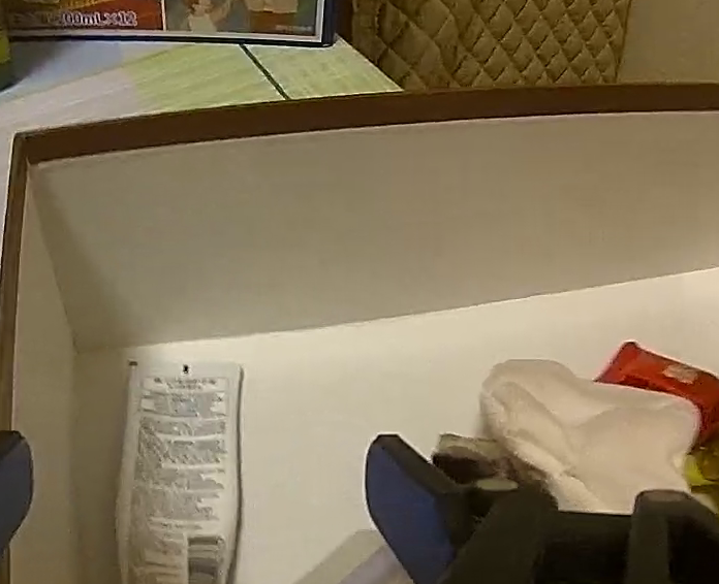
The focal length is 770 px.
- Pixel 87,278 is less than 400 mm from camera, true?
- yes
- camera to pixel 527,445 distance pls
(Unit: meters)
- 0.248 m
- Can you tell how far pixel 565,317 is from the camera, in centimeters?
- 35.3 cm
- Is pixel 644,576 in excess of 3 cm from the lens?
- yes
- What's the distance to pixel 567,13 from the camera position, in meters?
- 0.753 m
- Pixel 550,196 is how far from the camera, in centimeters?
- 30.6 cm
